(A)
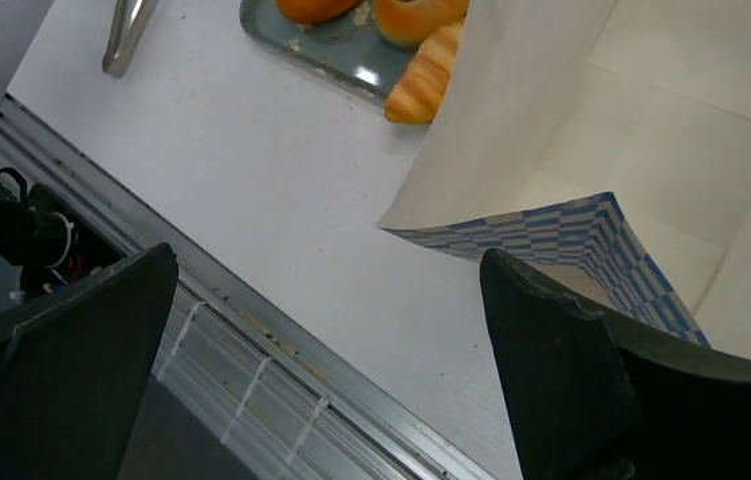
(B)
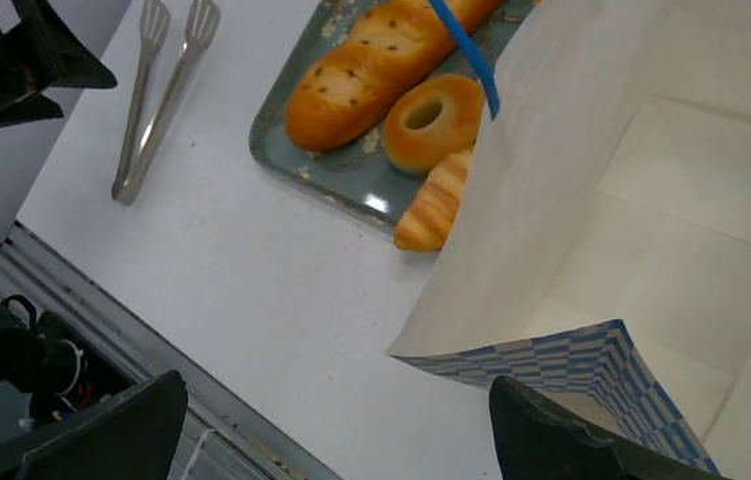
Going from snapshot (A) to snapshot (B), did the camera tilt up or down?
up
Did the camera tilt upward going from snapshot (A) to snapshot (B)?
yes
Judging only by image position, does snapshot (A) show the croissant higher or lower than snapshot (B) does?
higher
